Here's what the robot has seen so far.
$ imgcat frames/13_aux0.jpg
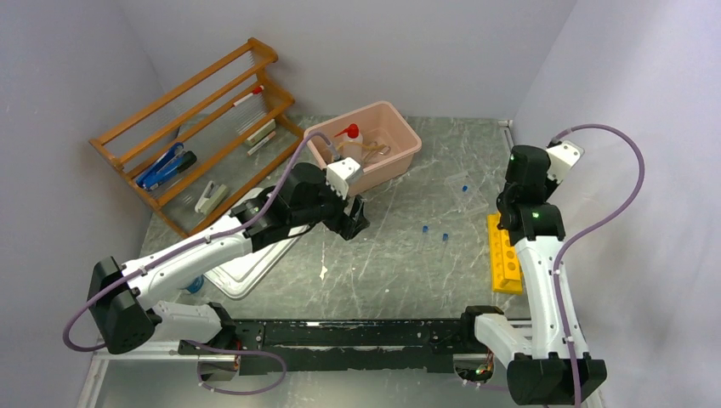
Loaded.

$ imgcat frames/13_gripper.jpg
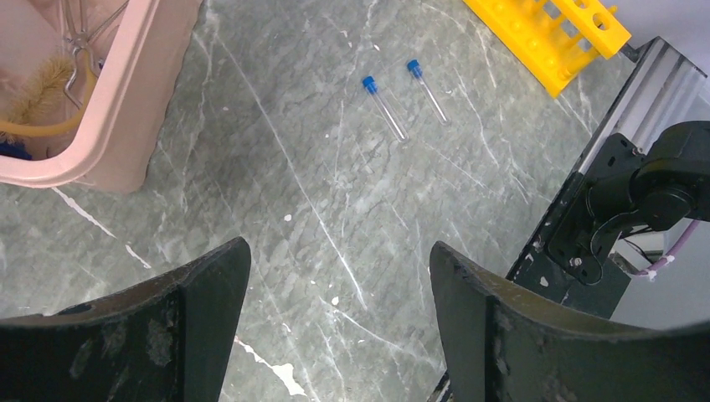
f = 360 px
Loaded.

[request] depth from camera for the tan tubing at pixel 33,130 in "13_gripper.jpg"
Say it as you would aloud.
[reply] twenty-six centimetres
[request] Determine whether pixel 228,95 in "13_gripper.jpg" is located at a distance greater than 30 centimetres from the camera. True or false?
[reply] true
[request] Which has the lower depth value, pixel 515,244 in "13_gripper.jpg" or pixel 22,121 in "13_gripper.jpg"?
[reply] pixel 22,121 in "13_gripper.jpg"
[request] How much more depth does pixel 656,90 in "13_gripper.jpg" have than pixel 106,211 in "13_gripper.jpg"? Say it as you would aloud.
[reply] seventeen centimetres
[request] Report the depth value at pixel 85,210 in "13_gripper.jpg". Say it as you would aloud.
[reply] thirty-three centimetres
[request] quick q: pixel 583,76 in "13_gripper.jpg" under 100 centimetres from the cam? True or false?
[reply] true
